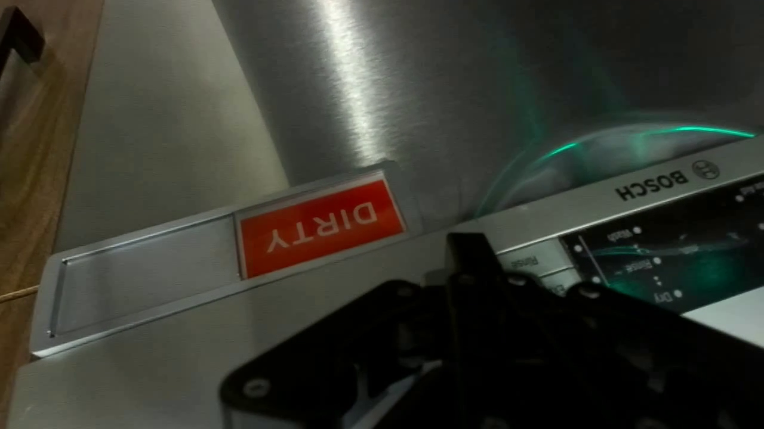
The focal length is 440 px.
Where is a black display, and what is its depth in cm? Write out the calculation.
Position in the image: (686, 262)
Edge pixels: (663, 207), (695, 308)
Apparent size = sqrt((695 - 663)**2 + (308 - 207)**2) = 106 px
Actual size ~ 4.5 cm
Depth = focal length * actual size / apparent size = 440 * 4.5 / 106 = 18.7 cm
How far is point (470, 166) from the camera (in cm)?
23.2
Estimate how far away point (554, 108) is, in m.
0.25
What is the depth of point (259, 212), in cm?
21.8
